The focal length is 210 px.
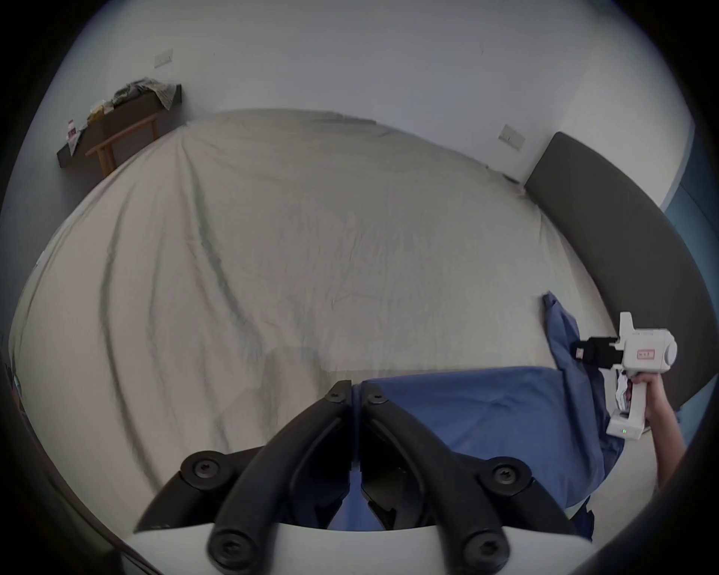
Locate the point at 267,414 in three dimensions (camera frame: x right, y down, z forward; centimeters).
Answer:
(-8.1, 11.0, 15.5)

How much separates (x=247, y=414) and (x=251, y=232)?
0.230 meters

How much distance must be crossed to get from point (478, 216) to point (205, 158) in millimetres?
724

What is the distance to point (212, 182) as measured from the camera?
0.326 metres

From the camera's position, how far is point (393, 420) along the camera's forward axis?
0.071 meters

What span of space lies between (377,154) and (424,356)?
59.4 cm

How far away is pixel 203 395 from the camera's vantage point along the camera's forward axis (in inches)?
5.73

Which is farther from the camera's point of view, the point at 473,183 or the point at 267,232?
the point at 473,183

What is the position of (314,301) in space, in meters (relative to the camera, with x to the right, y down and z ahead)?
(-0.050, 0.014, 0.231)

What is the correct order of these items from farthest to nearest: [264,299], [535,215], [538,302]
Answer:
[535,215] → [538,302] → [264,299]

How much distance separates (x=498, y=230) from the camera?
464mm

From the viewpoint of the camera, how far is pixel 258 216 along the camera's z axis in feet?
0.956

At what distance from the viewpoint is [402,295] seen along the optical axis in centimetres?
26.5

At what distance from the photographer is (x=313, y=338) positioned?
20.7 cm

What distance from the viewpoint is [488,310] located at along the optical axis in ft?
0.942

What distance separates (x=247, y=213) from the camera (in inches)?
11.41

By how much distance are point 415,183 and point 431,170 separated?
18.6 cm

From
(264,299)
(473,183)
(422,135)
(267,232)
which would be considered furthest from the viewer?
(422,135)

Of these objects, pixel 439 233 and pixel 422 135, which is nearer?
pixel 439 233

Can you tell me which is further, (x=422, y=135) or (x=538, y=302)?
(x=422, y=135)

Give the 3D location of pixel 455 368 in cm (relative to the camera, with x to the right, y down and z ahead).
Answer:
(11.0, 9.3, 22.0)

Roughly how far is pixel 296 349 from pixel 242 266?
0.123 m

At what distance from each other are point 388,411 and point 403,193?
450 millimetres
